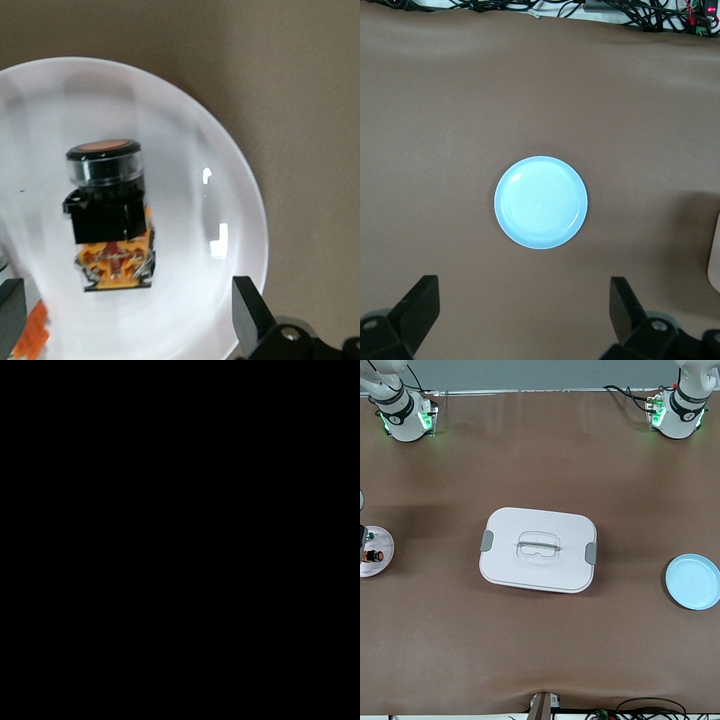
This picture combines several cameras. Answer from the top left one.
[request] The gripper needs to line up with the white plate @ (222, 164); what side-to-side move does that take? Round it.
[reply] 4 centimeters to the right
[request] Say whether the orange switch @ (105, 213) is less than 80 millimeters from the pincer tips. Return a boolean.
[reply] true
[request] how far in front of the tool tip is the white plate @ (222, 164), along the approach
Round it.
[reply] 1 centimeter
